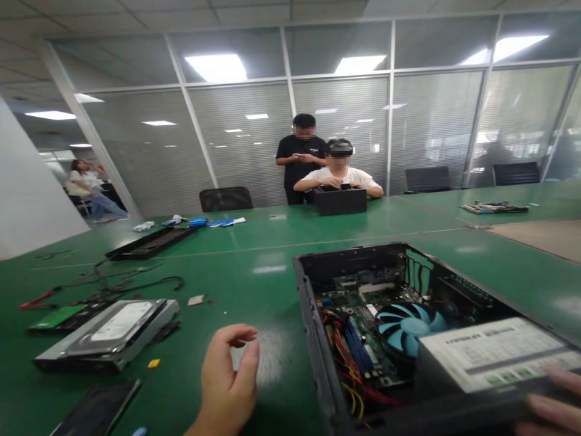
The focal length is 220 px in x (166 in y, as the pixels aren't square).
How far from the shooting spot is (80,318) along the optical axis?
548 millimetres

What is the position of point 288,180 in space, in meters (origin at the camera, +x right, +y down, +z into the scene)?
(-0.012, -0.528, 2.321)

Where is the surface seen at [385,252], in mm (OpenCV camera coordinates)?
(229, 110, 500)

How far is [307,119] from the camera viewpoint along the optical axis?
1.90 meters

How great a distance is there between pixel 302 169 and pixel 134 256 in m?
1.77

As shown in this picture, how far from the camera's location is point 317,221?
1.25 metres

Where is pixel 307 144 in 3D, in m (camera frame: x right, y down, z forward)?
(0.170, -0.938, 2.098)

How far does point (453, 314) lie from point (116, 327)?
611 millimetres

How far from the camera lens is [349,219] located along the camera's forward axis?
1234 millimetres

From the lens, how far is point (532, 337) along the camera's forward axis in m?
0.20

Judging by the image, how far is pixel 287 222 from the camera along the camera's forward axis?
49.79 inches

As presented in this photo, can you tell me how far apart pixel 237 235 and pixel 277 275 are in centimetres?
54.0

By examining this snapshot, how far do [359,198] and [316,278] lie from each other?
90.8cm

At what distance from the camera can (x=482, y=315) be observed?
0.905 feet

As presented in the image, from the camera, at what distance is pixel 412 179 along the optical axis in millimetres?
2358

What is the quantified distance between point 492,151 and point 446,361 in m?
7.36

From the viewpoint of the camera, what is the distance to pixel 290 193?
2369 mm
